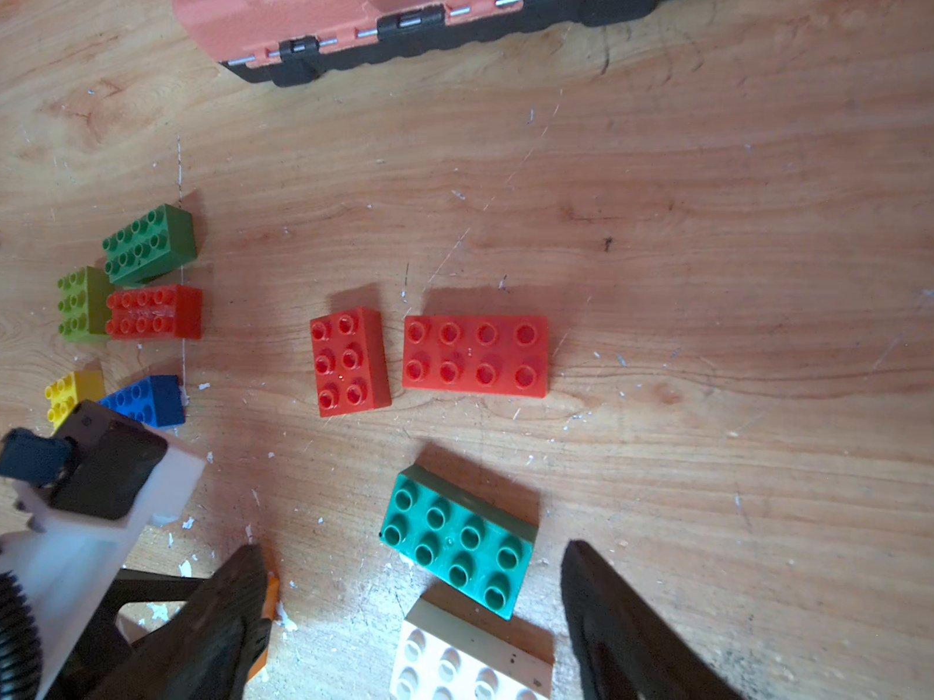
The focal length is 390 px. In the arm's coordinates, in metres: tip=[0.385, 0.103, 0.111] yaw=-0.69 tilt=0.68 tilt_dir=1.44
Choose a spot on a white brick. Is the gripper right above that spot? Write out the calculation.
White brick: at (466, 661)
Going straight down, the gripper lands at: (499, 480)
Offset right in the image ≈ -0.011 m
Offset up in the image ≈ -0.066 m
Image right, in the arm's axes = (cos(yaw), sin(yaw)) = (cos(-0.69), sin(-0.69)) = (0.771, -0.637)
Image up, in the arm's axes = (-sin(yaw), cos(yaw)) = (0.637, 0.771)
Move = offset right × image right + offset up × image up = -0.011 × (0.771, -0.637) + (-0.066) × (0.637, 0.771) = (-0.051, -0.044) m
Goal = tip + move = (0.385, 0.103) + (-0.051, -0.044) = (0.334, 0.059) m
Distance to move = √((-0.051)² + (-0.044)²) = 0.067 m
Lined up (within 0.02 m)? 0.067 ≥ 0.02, so no
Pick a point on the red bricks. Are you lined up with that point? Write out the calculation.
Red bricks: at (475, 356)
Going straight down, the gripper lands at: (499, 480)
Offset right in the image ≈ -0.006 m
Offset up in the image ≈ 0.052 m
Image right, in the arm's axes = (cos(yaw), sin(yaw)) = (cos(-0.69), sin(-0.69)) = (0.771, -0.637)
Image up, in the arm's axes = (-sin(yaw), cos(yaw)) = (0.637, 0.771)
Move = offset right × image right + offset up × image up = -0.006 × (0.771, -0.637) + 0.052 × (0.637, 0.771) = (0.028, 0.044) m
Goal = tip + move = (0.385, 0.103) + (0.028, 0.044) = (0.413, 0.147) m
Distance to move = √(0.028² + 0.044²) = 0.052 m
Lined up (within 0.02 m)? 0.052 ≥ 0.02, so no
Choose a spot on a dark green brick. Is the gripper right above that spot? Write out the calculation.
Dark green brick: at (458, 542)
Going straight down, the gripper lands at: (499, 480)
Offset right in the image ≈ -0.014 m
Offset up in the image ≈ -0.022 m
Image right, in the arm's axes = (cos(yaw), sin(yaw)) = (cos(-0.69), sin(-0.69)) = (0.771, -0.637)
Image up, in the arm's axes = (-sin(yaw), cos(yaw)) = (0.637, 0.771)
Move = offset right × image right + offset up × image up = -0.014 × (0.771, -0.637) + (-0.022) × (0.637, 0.771) = (-0.025, -0.008) m
Goal = tip + move = (0.385, 0.103) + (-0.025, -0.008) = (0.360, 0.095) m
Distance to move = √((-0.025)² + (-0.008)²) = 0.026 m
Lined up (within 0.02 m)? 0.026 ≥ 0.02, so no
